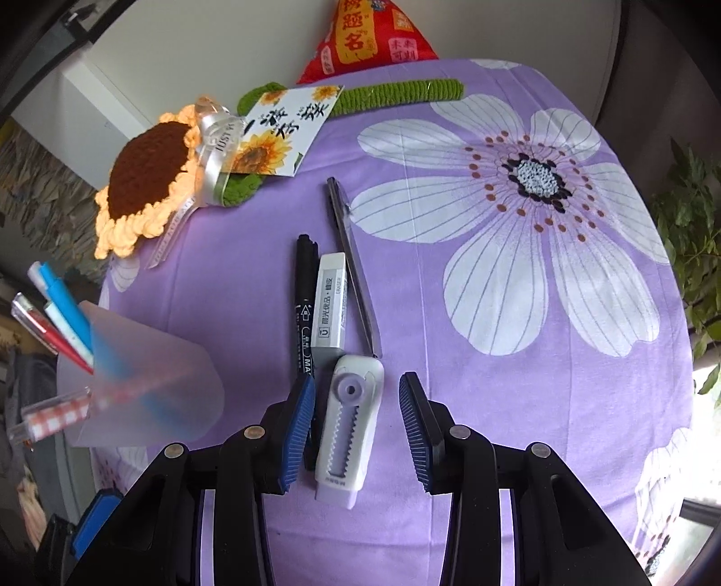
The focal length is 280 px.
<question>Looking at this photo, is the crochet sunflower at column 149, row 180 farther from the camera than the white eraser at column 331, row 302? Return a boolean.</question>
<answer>True</answer>
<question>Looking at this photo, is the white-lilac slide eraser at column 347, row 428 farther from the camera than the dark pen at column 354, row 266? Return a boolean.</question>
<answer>False</answer>
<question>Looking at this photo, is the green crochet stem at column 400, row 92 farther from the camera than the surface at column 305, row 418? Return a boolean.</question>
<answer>True</answer>
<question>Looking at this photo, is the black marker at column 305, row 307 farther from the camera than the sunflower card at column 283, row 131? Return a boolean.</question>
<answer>False</answer>
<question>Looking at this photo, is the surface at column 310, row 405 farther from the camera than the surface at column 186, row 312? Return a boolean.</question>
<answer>False</answer>
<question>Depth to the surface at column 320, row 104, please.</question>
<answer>18.5 cm</answer>
